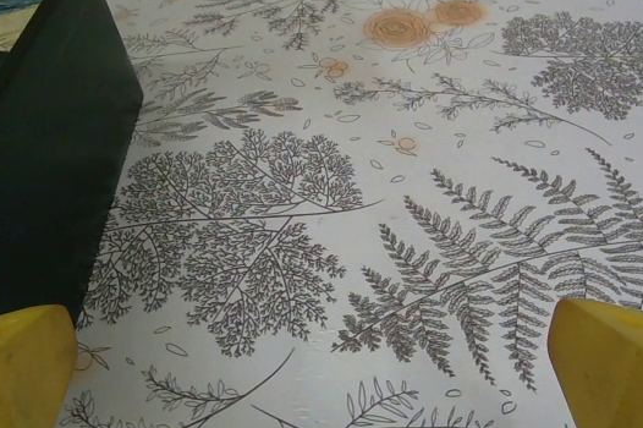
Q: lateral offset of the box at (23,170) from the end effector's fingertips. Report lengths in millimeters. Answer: left by 89
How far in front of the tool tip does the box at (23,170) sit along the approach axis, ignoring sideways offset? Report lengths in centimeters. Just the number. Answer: 6.2
